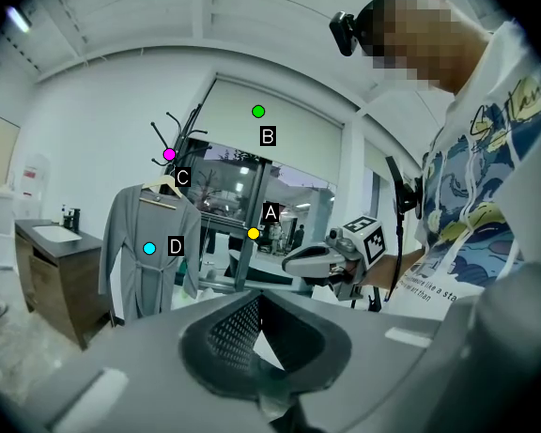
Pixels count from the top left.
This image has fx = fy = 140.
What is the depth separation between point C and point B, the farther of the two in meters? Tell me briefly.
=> Close to 0.572 metres.
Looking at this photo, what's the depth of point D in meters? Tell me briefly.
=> Around 0.553 metres.
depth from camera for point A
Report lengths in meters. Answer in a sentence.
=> I'd estimate 1.221 metres.
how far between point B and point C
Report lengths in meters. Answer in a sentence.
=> They're about 0.991 metres apart.
